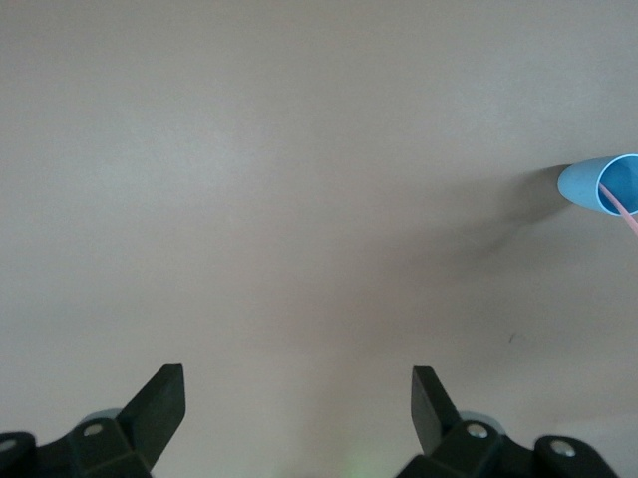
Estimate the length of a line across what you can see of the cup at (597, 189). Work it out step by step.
Real size ≈ 7.2 cm
Endpoints: (597, 158), (597, 210)
Apparent size = 210 - 158 = 52 px
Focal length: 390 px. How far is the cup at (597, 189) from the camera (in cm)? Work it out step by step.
Distance = focal length × real size / apparent size = 390 × 7.2 / 52 = 54.0 cm
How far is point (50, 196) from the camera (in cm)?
59.2
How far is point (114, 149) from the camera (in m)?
0.58
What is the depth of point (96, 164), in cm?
58.2
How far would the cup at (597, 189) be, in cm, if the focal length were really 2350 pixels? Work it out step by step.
Distance = focal length × real size / apparent size = 2350 × 7.2 / 52 = 325.4 cm
